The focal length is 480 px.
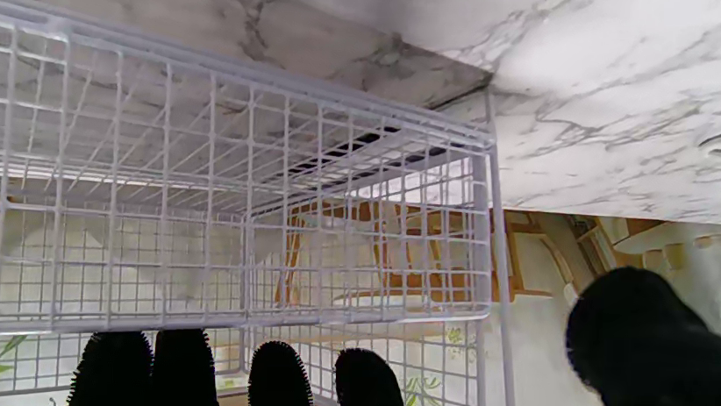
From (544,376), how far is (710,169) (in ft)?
1.599

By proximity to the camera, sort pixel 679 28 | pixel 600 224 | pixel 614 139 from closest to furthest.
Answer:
1. pixel 679 28
2. pixel 614 139
3. pixel 600 224

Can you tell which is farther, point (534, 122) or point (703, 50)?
point (534, 122)

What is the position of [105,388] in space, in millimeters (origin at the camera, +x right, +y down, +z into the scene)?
(-57, 41, 99)

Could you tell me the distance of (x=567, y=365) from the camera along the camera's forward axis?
2.729 ft

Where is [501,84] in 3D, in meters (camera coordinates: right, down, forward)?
(0.065, -0.055, 0.239)

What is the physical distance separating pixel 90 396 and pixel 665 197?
58.1 centimetres

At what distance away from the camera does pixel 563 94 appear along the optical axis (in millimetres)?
252

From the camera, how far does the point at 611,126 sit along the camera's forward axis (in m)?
0.306

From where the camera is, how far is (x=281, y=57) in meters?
0.198

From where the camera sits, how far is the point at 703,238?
46.63 inches

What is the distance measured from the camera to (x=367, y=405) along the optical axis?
0.111m

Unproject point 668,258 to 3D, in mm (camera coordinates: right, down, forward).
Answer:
(696, 130, 1161)

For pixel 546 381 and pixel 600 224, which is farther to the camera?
pixel 600 224

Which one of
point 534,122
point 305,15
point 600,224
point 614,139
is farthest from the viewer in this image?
point 600,224

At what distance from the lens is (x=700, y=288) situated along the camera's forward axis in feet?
3.775

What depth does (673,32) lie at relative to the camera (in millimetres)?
198

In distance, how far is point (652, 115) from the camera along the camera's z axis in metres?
0.291

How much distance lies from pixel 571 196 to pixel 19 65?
49.1cm

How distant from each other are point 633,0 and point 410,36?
7.4cm

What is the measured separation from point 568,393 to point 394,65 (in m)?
0.778

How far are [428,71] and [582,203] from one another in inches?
15.95

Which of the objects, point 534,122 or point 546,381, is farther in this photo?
point 546,381
